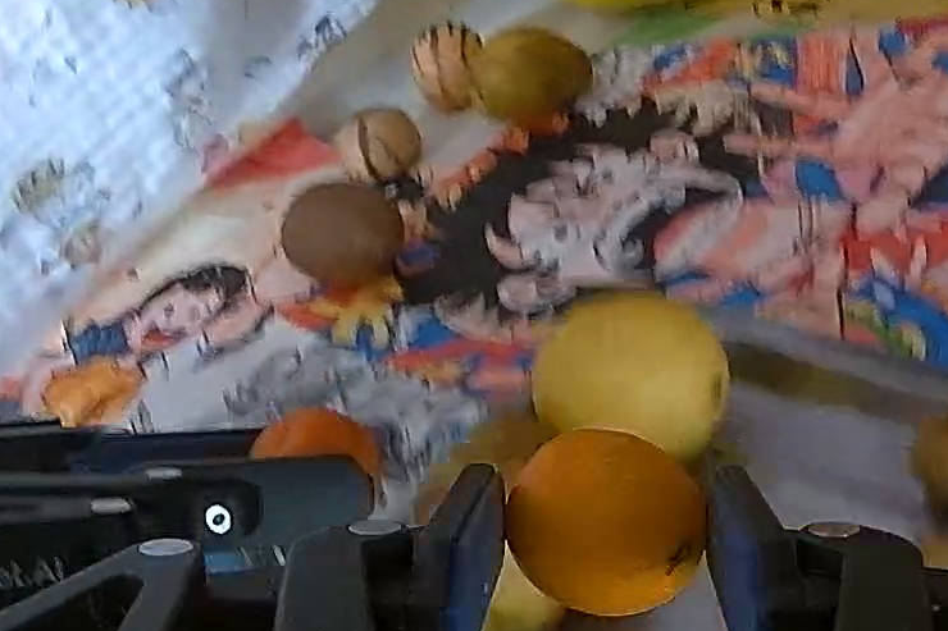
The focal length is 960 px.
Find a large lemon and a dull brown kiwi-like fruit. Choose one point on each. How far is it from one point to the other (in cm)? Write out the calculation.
Large lemon: pixel (633, 378), depth: about 27.7 cm
Dull brown kiwi-like fruit: pixel (341, 233), depth: about 43.5 cm
Gap in the image plane: about 13.8 cm
Depth gap = 43.5 - 27.7 = 15.8 cm
Total distance = sqrt(gap in the image plane^2 + depth gap^2) = sqrt(13.8^2 + 15.8^2) = 21.0 cm
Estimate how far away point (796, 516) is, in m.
0.268
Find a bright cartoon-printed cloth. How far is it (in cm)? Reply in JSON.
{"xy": [915, 173], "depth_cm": 38.5}
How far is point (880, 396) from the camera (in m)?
0.286
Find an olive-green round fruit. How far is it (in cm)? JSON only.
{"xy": [533, 73], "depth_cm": 52.0}
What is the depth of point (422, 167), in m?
0.543
